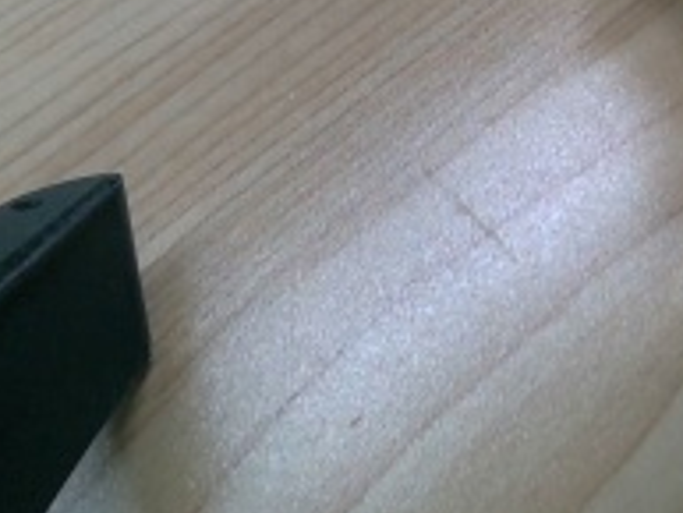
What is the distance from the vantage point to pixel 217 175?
108 mm

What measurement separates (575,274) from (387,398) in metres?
0.029

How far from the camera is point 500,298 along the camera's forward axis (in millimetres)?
96

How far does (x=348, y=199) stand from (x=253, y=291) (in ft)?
0.057

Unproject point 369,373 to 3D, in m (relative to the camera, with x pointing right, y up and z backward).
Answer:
(0.004, -0.014, -0.095)

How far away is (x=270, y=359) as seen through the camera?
9.8 centimetres

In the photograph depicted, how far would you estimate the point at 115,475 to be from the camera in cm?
9.5

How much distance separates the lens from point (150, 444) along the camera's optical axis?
96 millimetres

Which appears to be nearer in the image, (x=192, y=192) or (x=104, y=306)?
(x=104, y=306)

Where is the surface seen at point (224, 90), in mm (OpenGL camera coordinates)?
(-16, 24, -112)

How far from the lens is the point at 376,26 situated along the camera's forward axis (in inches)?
4.45

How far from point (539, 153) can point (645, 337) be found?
0.029m

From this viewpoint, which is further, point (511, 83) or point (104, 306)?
point (511, 83)

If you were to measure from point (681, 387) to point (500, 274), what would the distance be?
1.03 inches

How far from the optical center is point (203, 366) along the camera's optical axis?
0.323 feet

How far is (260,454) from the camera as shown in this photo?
0.094 meters

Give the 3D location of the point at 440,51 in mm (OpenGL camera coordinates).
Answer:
(15, 30, -110)

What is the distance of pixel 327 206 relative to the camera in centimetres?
10.4

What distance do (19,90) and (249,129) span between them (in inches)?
1.35
